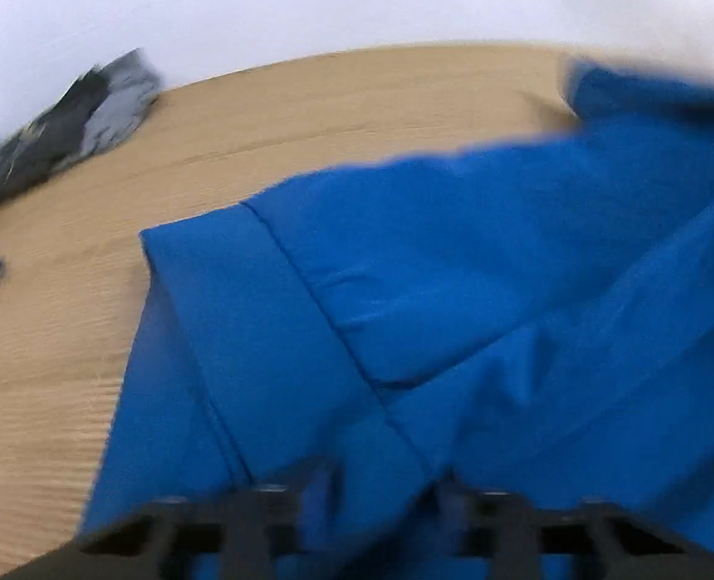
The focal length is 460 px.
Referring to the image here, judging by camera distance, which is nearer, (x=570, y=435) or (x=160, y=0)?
(x=570, y=435)

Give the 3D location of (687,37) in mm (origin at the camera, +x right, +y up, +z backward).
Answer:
(537, 455, -533)

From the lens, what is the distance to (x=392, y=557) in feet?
0.42

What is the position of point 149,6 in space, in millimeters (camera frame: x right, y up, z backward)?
(-329, 460, -569)

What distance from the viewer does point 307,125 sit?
436 millimetres

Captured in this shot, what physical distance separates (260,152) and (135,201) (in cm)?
12.4

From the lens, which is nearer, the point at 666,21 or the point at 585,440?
the point at 585,440

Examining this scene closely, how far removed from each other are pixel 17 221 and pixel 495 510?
0.59 metres

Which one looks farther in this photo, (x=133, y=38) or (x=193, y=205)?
(x=133, y=38)

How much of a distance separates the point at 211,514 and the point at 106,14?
80.1 cm

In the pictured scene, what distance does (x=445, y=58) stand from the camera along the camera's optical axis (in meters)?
0.56

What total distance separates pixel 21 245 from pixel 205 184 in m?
0.23

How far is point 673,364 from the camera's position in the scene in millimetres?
153

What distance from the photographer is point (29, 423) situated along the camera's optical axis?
217 millimetres

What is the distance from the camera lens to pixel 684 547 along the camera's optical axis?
58 millimetres

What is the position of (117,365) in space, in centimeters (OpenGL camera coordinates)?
(-13.9, -4.0, -23.8)

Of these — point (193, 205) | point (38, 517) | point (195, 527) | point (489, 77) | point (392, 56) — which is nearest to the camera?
point (195, 527)

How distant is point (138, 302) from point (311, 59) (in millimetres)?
509

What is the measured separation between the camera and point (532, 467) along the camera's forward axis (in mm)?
138

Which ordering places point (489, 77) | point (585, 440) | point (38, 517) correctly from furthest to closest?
point (489, 77) > point (38, 517) > point (585, 440)

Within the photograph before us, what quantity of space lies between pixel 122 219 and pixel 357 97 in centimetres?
27.4

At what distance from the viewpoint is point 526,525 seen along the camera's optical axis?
75 millimetres

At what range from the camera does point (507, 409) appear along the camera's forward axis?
0.472ft
